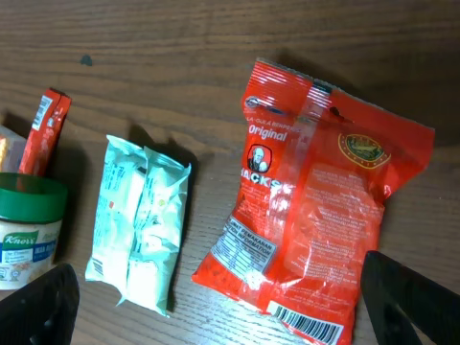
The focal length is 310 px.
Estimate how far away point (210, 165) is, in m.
0.24
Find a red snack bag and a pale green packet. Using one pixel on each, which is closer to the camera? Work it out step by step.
Red snack bag: at (334, 152), depth ≈ 17.1 cm
Pale green packet: at (139, 273), depth ≈ 23.2 cm
Depths: 17.1 < 23.2
Closer to the camera: red snack bag
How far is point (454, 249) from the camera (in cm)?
17.8
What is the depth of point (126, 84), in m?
0.27
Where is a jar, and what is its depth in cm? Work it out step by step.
Position in the image: (15, 225)
Opposite edges: (1, 289), (26, 176)
Size in the image = √((26 − 1)² + (289 − 176)²) = 116 px
Real size ≈ 9.3 cm
Distance from the camera = focal length × real size ÷ size in the image = 310 × 9.3 ÷ 116 = 24.9 cm
